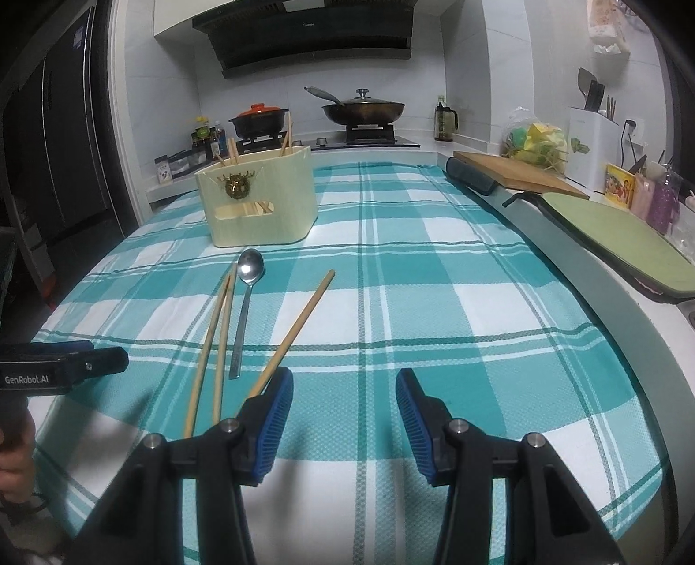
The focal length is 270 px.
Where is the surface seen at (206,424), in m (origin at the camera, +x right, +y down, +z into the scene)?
(-0.100, 0.099, 0.154)

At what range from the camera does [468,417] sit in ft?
0.494

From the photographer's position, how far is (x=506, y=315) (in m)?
0.225

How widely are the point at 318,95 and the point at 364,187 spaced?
0.395 metres

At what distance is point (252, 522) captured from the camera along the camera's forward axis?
0.323 feet

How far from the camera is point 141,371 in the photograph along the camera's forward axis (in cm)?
19.1

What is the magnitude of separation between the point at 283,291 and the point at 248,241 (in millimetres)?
142

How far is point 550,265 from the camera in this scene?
0.290 metres

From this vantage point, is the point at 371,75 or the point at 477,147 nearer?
the point at 477,147

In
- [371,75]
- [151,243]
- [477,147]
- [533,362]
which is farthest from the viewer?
[371,75]

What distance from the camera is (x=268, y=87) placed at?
1.042 metres

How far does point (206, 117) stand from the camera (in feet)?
3.600

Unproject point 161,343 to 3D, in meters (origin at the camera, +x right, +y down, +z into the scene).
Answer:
(-0.187, 0.058, 0.220)

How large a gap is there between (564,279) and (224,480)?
0.372 metres

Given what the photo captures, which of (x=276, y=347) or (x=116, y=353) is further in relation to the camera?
(x=276, y=347)

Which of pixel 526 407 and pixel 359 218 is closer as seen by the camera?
pixel 526 407

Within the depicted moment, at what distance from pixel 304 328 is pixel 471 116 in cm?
108.3

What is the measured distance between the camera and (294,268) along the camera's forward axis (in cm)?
31.7

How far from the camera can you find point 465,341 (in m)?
0.207

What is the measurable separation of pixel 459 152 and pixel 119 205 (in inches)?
44.38

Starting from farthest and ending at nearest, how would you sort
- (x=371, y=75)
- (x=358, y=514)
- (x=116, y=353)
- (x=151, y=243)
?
1. (x=371, y=75)
2. (x=151, y=243)
3. (x=116, y=353)
4. (x=358, y=514)

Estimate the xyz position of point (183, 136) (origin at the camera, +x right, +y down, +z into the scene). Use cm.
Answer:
(-74.9, -69.4, 95.4)

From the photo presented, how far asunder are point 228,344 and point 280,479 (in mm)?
132
